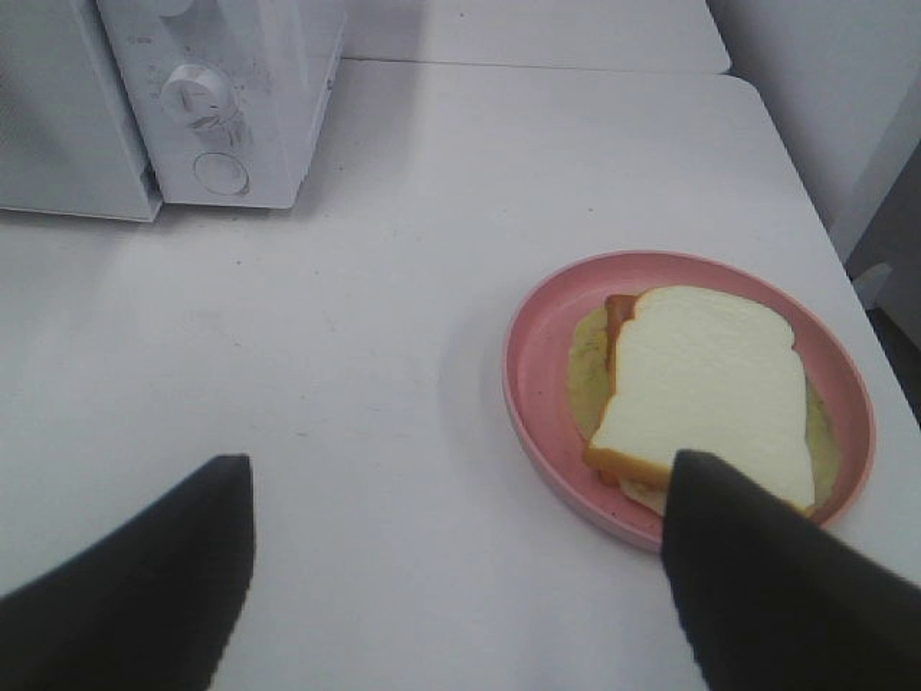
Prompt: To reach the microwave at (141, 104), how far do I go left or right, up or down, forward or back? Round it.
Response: 8 inches left, then 1 inch up, then 15 inches forward

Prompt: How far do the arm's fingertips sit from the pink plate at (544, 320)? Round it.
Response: Approximately 13 inches

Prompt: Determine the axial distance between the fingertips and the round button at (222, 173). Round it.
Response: Approximately 16 inches

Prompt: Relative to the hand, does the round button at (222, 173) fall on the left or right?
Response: Left

